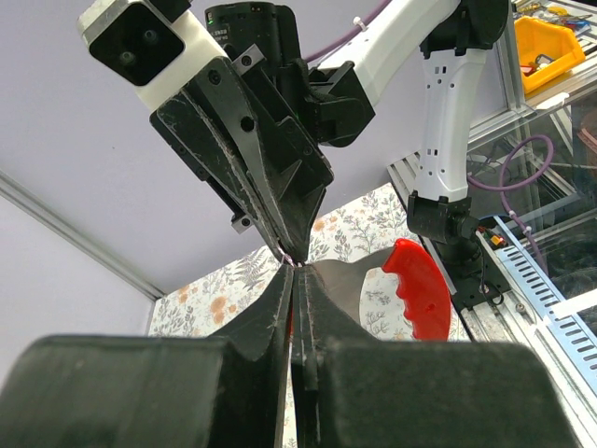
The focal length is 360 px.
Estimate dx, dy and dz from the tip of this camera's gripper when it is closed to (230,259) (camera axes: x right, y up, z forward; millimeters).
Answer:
(-188, -64, 847)

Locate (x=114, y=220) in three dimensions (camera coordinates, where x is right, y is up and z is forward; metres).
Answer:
(-0.454, 0.020, 0.878)

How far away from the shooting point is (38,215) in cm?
82.0

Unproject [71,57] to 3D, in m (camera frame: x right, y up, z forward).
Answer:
(-0.411, 0.307, 0.642)

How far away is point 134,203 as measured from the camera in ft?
2.798

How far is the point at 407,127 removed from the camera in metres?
0.806

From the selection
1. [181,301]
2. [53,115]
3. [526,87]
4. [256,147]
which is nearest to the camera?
[256,147]

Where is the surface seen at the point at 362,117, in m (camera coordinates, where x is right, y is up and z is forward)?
(0.056, 0.102, 0.331)

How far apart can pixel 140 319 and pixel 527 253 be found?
2.978 feet

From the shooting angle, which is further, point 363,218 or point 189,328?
point 189,328

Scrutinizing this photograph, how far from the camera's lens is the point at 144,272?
0.995 metres

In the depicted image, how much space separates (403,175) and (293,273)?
73.4cm

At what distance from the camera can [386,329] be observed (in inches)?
23.31

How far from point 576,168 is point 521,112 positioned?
19.9 centimetres

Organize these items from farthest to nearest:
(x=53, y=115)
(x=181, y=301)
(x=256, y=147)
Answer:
(x=181, y=301) → (x=53, y=115) → (x=256, y=147)

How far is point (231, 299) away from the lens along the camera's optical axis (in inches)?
33.12

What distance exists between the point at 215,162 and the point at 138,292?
3.041ft

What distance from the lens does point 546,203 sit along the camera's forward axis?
590mm

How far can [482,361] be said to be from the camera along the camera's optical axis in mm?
32

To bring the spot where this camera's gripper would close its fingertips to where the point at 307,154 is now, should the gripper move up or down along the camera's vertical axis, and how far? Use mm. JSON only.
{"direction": "up", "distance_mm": 65}

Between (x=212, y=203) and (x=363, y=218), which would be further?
(x=212, y=203)

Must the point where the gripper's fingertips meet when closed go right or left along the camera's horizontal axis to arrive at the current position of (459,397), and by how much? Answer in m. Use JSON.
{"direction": "right", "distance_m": 0.017}

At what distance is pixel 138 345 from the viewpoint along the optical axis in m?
0.033

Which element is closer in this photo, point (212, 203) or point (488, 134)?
point (488, 134)

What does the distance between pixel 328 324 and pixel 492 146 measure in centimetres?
80.0

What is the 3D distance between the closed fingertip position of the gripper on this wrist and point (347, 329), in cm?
6.9

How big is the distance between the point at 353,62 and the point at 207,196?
598 millimetres
